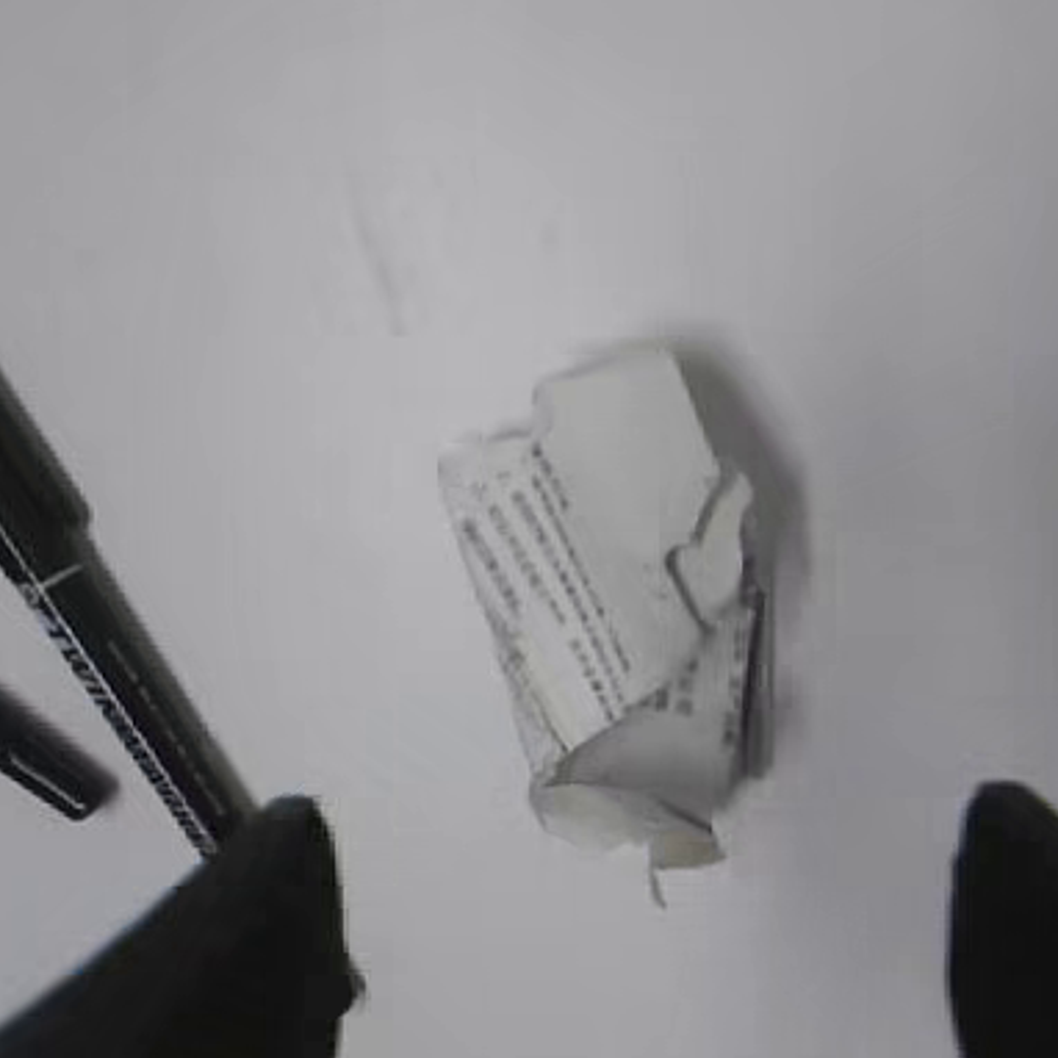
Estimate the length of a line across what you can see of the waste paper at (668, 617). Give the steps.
Actual size ~ 4.6 cm
Edges: (499, 666), (763, 590)
Size in pixels = sqrt((763 - 499)**2 + (666 - 590)**2) = 275 px
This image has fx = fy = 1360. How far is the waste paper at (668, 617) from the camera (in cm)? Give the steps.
Depth = focal length * actual size / size in pixels = 1360 * 4.6 / 275 = 22.7 cm
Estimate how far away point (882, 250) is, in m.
0.20
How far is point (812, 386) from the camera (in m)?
0.21
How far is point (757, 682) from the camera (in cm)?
22.2
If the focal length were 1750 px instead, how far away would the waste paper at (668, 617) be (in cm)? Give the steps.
Depth = focal length * actual size / size in pixels = 1750 * 4.6 / 275 = 29.3 cm
